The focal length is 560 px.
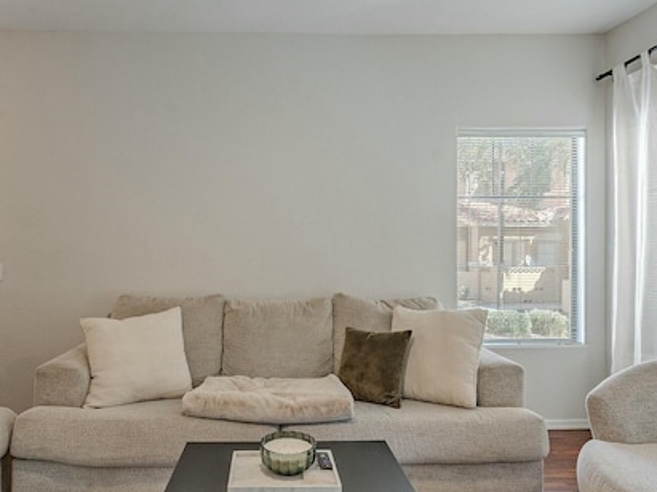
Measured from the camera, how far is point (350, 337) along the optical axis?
121 inches

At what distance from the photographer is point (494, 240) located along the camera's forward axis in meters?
3.93

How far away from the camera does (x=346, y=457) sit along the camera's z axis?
6.82 ft

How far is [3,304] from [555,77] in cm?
398

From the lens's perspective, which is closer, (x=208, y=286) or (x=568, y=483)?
(x=568, y=483)

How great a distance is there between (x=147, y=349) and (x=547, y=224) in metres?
2.77

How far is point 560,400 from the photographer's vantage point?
3.90m

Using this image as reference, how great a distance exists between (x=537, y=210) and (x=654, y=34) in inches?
48.2

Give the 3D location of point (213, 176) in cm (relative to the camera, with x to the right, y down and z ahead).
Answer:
(-77, -46, 364)

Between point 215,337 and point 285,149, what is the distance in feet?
4.34

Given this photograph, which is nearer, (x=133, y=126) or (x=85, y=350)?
(x=85, y=350)

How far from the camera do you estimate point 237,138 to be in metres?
3.66

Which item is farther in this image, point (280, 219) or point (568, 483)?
point (280, 219)

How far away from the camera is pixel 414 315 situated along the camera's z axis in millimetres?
3125

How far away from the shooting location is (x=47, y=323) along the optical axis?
353 centimetres

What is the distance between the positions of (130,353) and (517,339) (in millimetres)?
2567

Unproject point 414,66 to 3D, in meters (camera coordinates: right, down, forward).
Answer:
(0.57, -1.20, 3.79)

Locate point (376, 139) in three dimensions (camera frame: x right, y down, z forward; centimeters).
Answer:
(31, -71, 376)

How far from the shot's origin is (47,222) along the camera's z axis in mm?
3532

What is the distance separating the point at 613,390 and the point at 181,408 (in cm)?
186

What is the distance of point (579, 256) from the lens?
3979 millimetres
